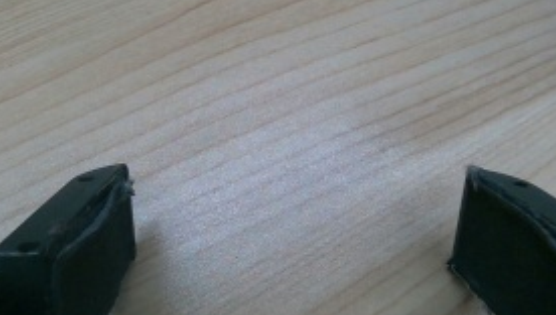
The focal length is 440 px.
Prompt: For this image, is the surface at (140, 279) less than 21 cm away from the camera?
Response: Yes.

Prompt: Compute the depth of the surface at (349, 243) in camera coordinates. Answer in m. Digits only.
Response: 0.109

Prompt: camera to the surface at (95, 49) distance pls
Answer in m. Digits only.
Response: 0.132

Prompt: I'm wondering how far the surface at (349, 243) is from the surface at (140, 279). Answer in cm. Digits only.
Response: 5.2

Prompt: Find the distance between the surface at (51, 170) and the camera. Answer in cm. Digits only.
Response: 11.2

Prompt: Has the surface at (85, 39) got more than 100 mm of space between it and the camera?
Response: Yes.

